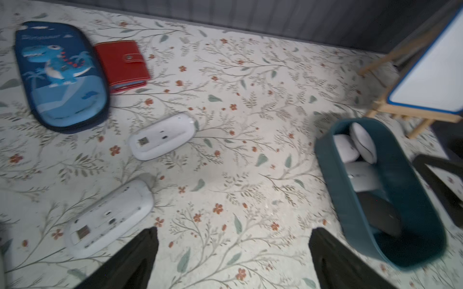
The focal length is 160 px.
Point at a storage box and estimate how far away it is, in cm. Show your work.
Position in the image: (420, 245)
Edge pixels: (338, 216), (415, 174)
Apparent span = √((415 − 338)² + (216 − 174)²) = 88 px
Physical span ≈ 17.2 cm
Distance = focal length × physical span / apparent span = 160 × 17.2 / 88 = 31.3 cm
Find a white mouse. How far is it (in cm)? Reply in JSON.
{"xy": [349, 154], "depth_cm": 34.1}
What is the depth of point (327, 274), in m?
0.081
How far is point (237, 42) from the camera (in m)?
0.440
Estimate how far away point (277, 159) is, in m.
0.334
